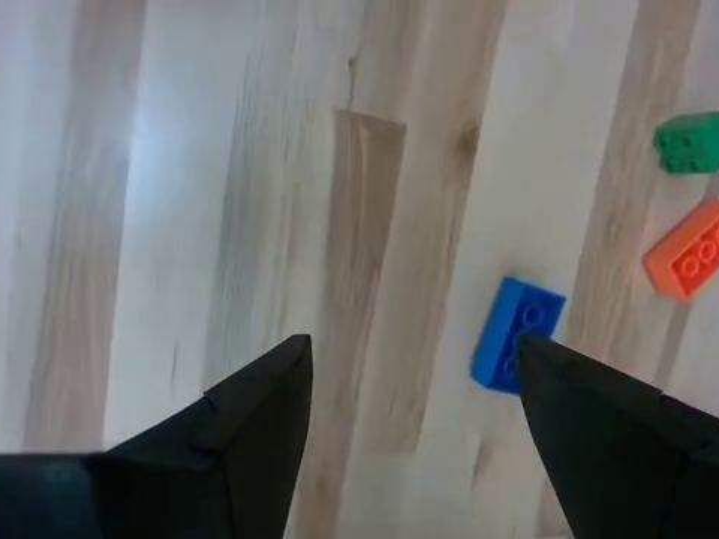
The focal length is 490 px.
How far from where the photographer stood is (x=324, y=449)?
0.278m

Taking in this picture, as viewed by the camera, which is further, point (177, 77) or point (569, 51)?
point (569, 51)

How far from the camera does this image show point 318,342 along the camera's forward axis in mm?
264

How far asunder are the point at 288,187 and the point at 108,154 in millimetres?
82

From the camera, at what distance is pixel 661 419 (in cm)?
6.5

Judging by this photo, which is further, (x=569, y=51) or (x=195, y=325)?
(x=569, y=51)

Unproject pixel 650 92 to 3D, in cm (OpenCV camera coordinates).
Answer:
(18.0, -11.0, 29.5)

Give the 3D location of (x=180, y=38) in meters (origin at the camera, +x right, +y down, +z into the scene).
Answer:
(-0.080, -0.104, 0.218)

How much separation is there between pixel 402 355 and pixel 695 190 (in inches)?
9.05

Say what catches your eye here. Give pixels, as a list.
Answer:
- blue brick (517,333)

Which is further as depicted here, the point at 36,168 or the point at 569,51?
the point at 569,51

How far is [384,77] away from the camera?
0.247 meters

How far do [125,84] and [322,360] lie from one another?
164 mm

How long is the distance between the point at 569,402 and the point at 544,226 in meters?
0.228

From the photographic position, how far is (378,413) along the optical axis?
28.3 centimetres

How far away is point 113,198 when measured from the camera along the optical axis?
0.223m

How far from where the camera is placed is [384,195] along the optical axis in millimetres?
259

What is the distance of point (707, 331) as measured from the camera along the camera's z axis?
0.349 meters
